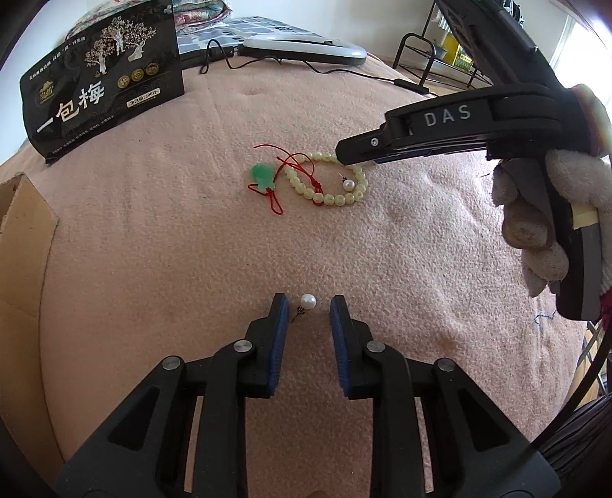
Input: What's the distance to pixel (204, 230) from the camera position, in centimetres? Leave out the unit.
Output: 14.1
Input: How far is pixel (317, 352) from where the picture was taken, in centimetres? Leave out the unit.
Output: 11.4
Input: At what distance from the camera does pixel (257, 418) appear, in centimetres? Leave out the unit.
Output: 9.2
